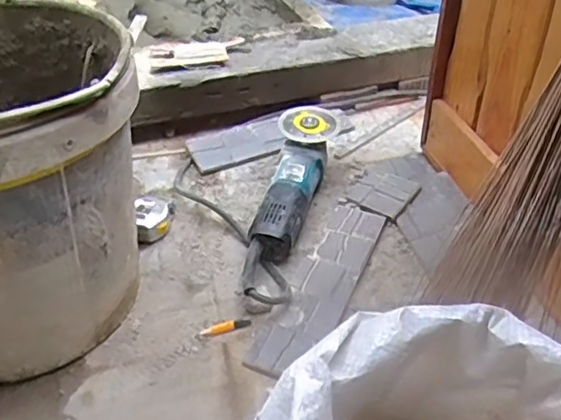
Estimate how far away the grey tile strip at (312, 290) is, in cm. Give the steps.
Edges: (370, 212), (269, 376)
True size ≈ 24.9 cm
Size in pixels = √((370 - 269)² + (376 - 212)²) = 193 px
Focal length ≈ 600 px
Depth = focal length · true size / size in pixels = 600 · 24.9 / 193 = 77.4 cm
